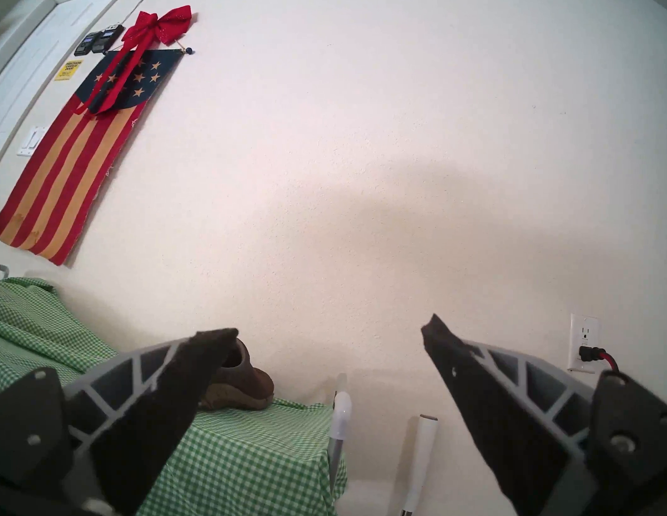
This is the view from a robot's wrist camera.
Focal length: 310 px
The camera depth at pixel <354, 506> is 48 cm.
The estimated depth of the top clog at <243, 383> from the camera is 38 cm.
The camera is separated from pixel <231, 9> by 88 cm.
Pixel <269, 324> has a depth from the camera of 58 cm.
The estimated distance from pixel <460, 117> to the top clog at <243, 383> is 73 cm.
In this image, the depth of pixel <115, 108> is roughly 77 cm.
